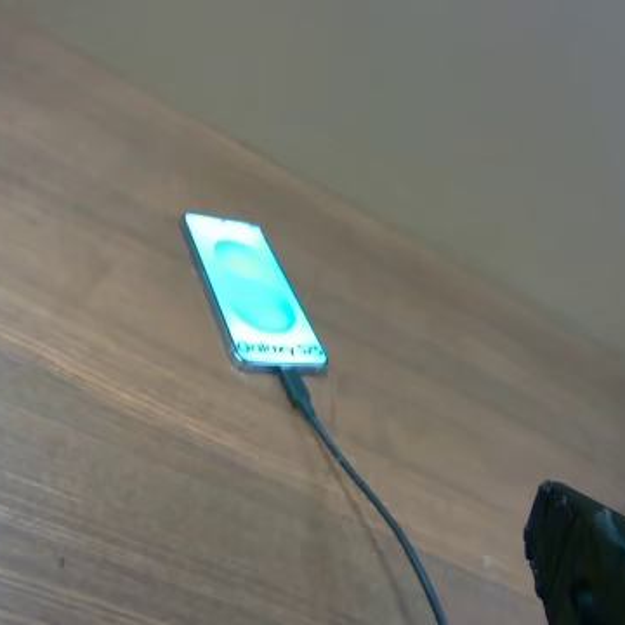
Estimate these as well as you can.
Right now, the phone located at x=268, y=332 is 0.269m from the gripper tips.
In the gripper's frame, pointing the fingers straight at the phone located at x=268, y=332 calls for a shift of 0.005m to the right and 0.098m down.
